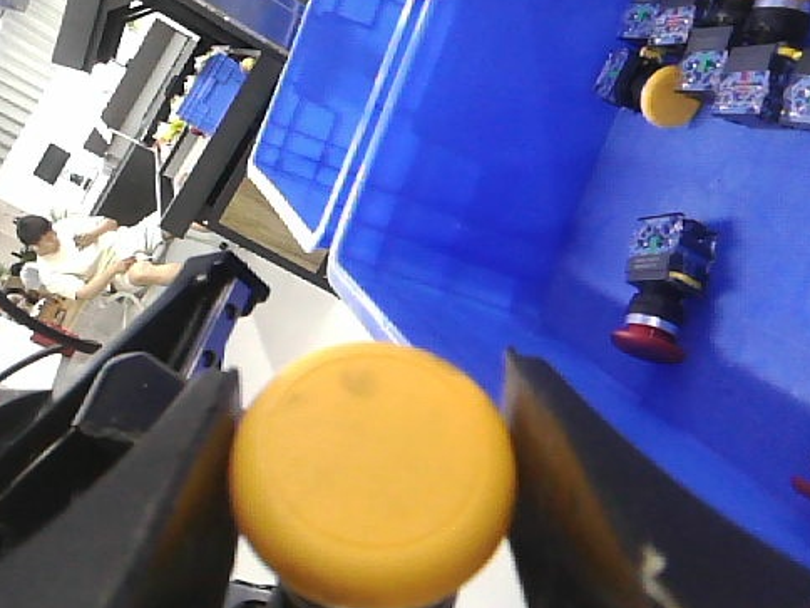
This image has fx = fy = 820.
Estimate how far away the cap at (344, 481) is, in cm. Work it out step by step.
Physical size ≈ 3.4 cm
Endpoints: (230, 481), (514, 481)
Size in pixels = 514 - 230 = 284 px
Depth = focal length · physical size / size in pixels = 820 · 3.4 / 284 = 9.8 cm
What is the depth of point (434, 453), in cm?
9.8
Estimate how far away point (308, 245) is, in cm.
62.7
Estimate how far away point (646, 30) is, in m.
0.530
